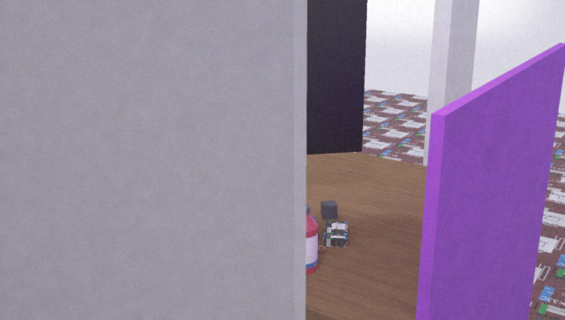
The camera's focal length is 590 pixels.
how much behind pixel <306, 234> is the cube at pixel <328, 209>
A: 0.48 m
B: 0.27 m

B

Work out how far the box at pixel <335, 234> is from the camera's viewpoint.
A: 0.86 m
B: 1.27 m

B

In this picture, how far from the camera is pixel <10, 73>?
A: 0.73 m
B: 1.45 m

A

From the camera, how far is pixel <404, 282>?
A: 0.70 m
B: 1.80 m
C: 1.12 m

C

